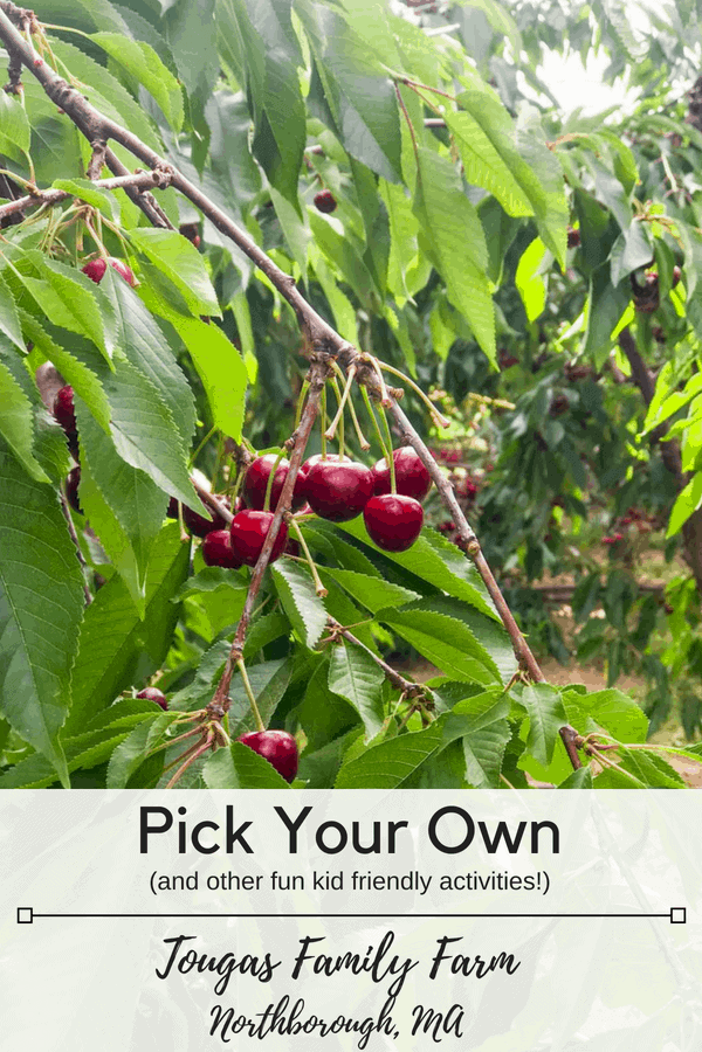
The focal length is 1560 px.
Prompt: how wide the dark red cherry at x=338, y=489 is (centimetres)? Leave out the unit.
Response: 2.5

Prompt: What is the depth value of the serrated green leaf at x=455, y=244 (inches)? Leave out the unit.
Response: 28.6

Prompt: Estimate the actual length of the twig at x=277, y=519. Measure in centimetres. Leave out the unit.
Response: 12.6

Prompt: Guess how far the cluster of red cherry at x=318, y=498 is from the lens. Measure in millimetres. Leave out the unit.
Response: 569

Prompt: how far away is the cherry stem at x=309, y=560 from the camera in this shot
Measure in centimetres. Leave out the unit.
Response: 56.2

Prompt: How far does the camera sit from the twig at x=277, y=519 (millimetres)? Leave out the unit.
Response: 529

